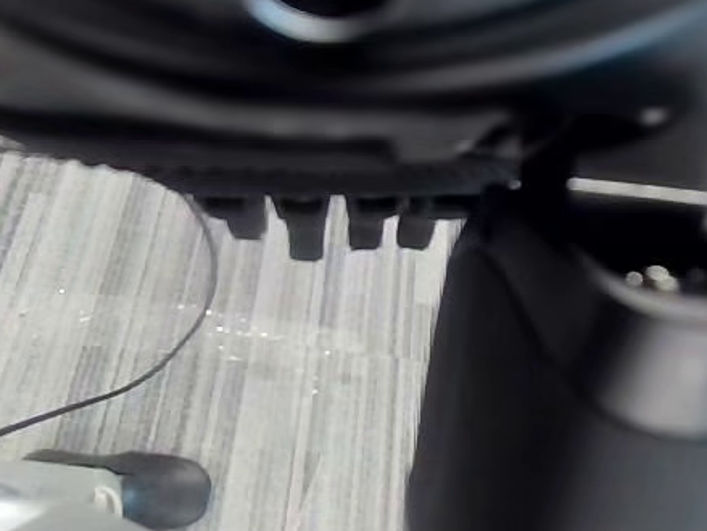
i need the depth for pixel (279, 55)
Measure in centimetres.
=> Roughly 4.3 centimetres.
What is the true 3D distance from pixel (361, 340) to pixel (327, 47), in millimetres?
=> ~591 millimetres
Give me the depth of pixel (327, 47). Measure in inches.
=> 1.7 inches.
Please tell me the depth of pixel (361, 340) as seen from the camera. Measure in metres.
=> Approximately 0.621 metres.
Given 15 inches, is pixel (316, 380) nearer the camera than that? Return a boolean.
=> false
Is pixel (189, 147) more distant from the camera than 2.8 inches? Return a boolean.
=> false
